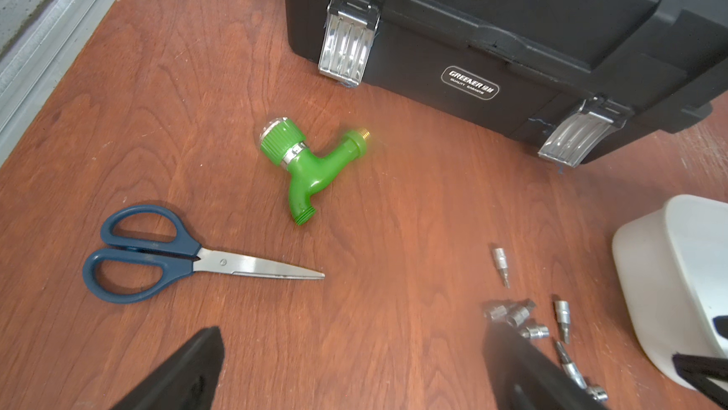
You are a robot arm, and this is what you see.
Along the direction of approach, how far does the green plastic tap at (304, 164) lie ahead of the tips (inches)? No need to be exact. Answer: It's 6 inches.
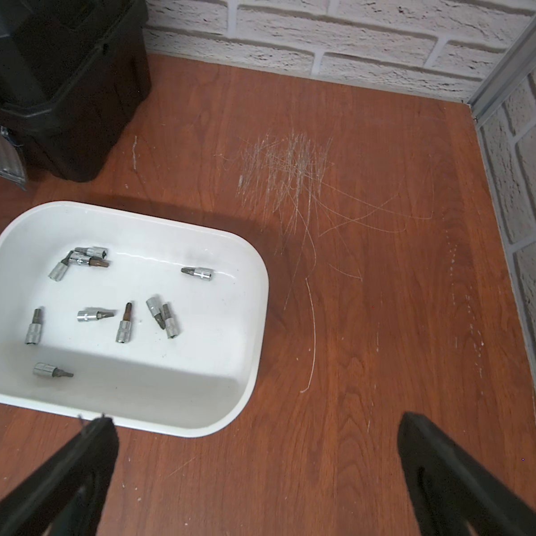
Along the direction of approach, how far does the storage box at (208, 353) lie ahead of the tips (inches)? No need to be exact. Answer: It's 7 inches.
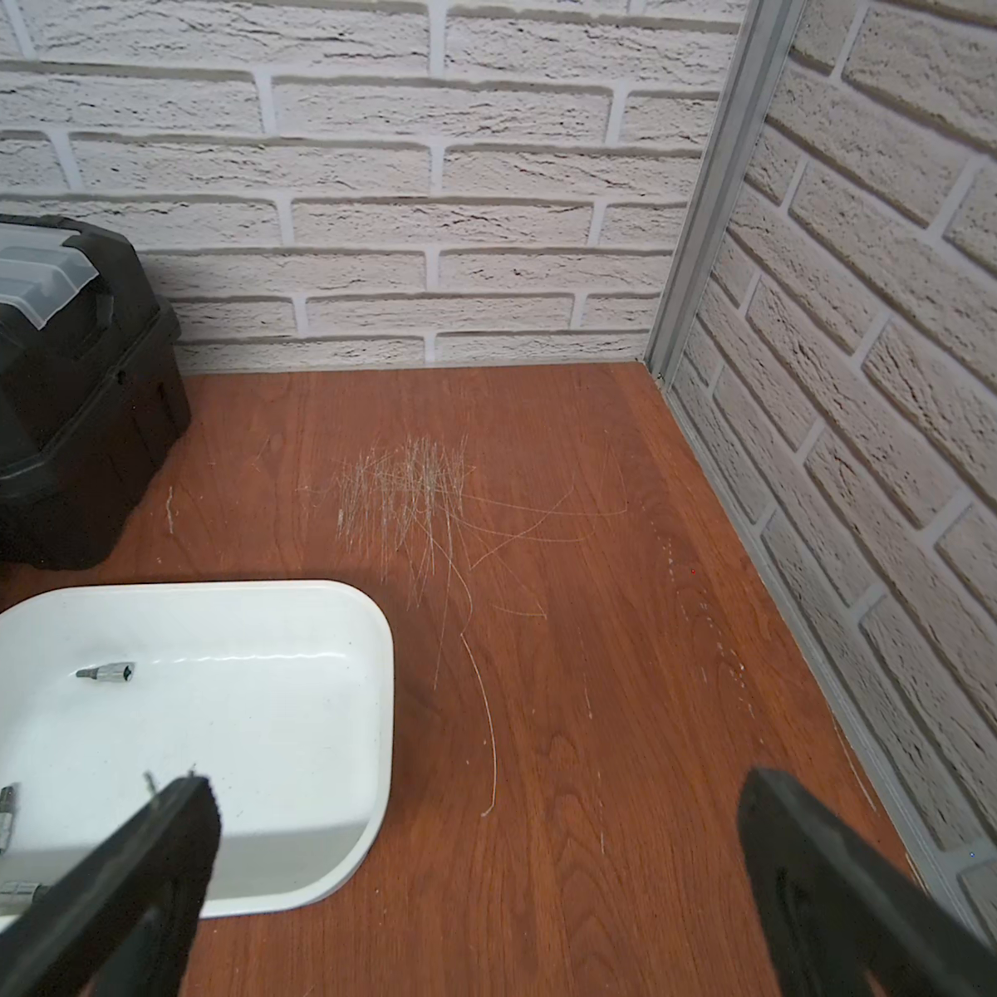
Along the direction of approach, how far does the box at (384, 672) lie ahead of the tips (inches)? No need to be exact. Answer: It's 7 inches.
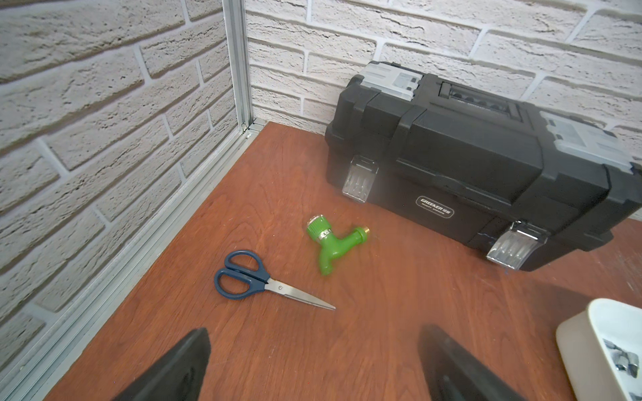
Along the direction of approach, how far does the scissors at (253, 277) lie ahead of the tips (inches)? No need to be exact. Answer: It's 7 inches.
